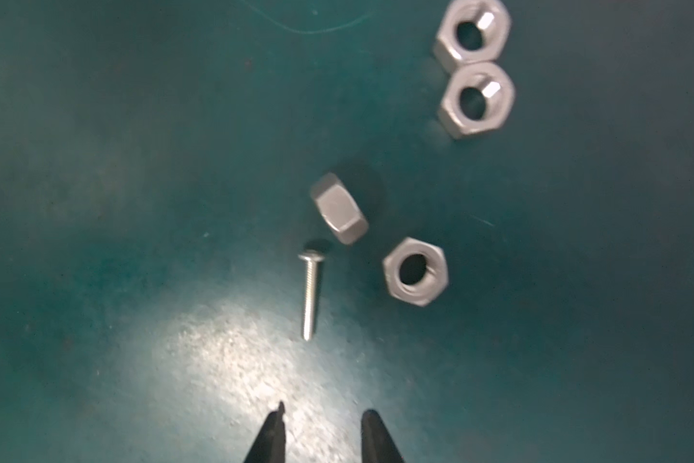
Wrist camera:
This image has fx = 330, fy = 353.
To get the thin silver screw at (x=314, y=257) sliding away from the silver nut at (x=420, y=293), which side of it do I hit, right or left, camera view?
Right
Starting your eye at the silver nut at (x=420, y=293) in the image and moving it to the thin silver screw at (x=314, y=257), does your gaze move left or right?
Left
